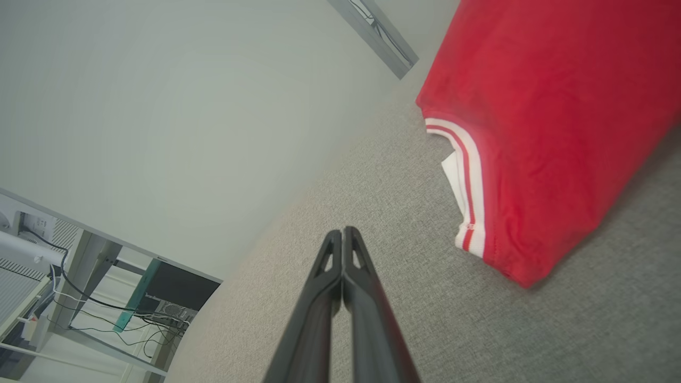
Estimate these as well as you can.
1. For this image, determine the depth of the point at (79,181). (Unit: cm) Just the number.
67.4
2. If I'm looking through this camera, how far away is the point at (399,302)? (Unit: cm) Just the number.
18.8
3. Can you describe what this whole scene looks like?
A tilted view shows a red piece of clothing with white-striped trim lying on a grey, fabric-like surface, with the dark tips of a gripper pointing toward the scene from the bottom edge. Behind it is a plain pale wall or panel. At the lower left there is a cluttered area with cables, frames and some equipment.
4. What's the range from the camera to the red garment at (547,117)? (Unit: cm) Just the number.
14.0
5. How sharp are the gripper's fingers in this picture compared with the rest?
The fingers look blurry toward the bottom edge, while the surface beyond them is somewhat clearer.
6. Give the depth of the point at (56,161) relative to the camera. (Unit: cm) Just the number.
63.8
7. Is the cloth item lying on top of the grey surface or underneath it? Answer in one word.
On
